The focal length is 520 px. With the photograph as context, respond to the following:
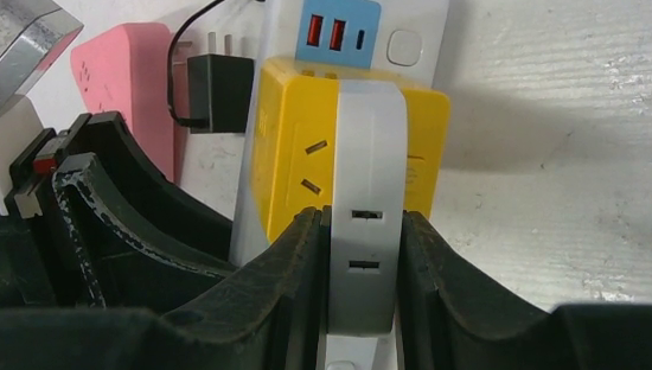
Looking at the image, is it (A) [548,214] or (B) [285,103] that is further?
(A) [548,214]

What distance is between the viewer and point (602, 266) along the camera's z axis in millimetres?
208

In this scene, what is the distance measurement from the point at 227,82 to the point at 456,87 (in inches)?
5.79

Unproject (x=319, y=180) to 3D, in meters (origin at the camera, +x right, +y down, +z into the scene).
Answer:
(-0.002, -0.002, 0.183)

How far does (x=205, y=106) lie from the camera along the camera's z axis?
31.8cm

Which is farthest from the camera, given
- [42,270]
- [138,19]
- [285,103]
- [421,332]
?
[138,19]

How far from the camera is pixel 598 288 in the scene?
21.0 cm

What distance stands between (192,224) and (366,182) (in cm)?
16.1

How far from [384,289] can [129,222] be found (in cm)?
11.7

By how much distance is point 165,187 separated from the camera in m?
0.254

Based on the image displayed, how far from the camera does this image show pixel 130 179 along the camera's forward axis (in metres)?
0.247

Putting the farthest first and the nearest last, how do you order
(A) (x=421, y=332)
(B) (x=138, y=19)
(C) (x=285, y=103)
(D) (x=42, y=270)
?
(B) (x=138, y=19) > (D) (x=42, y=270) > (C) (x=285, y=103) > (A) (x=421, y=332)

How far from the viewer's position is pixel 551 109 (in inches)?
8.46

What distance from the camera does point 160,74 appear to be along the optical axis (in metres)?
0.353

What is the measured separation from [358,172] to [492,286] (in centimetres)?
4.3

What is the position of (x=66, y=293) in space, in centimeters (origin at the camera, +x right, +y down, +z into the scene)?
(-10.0, 4.2, 21.0)

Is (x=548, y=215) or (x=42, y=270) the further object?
(x=548, y=215)

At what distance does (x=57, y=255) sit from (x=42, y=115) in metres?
0.418

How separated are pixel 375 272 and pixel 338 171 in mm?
26

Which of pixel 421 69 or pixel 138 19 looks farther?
pixel 138 19

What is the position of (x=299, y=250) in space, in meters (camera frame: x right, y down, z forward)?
(-0.005, 0.014, 0.109)

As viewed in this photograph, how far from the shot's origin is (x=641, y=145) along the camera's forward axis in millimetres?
193

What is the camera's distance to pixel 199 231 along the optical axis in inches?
10.30
